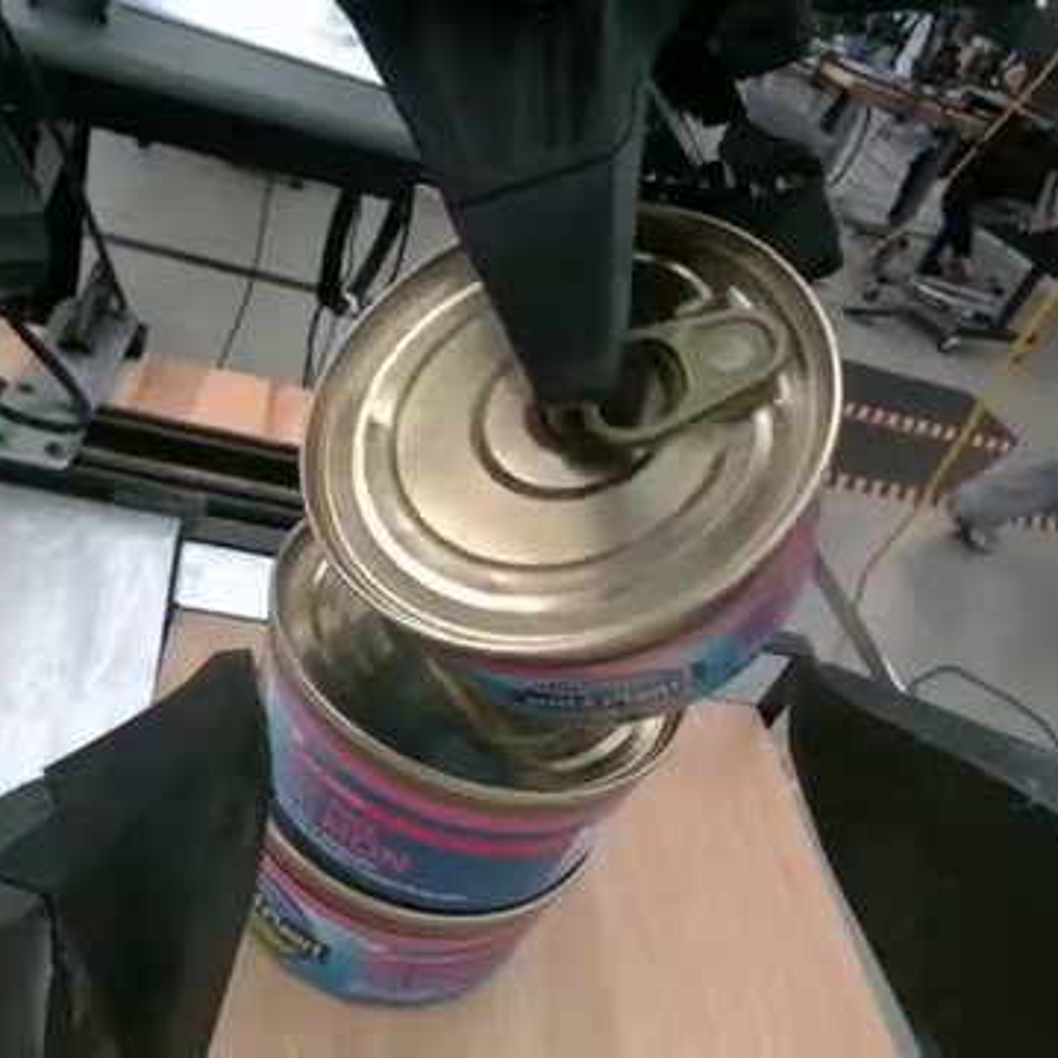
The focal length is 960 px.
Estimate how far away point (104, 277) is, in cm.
64.8
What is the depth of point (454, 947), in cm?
19.0
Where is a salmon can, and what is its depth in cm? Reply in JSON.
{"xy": [577, 553], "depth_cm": 13.6}
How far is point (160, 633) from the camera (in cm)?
47.6
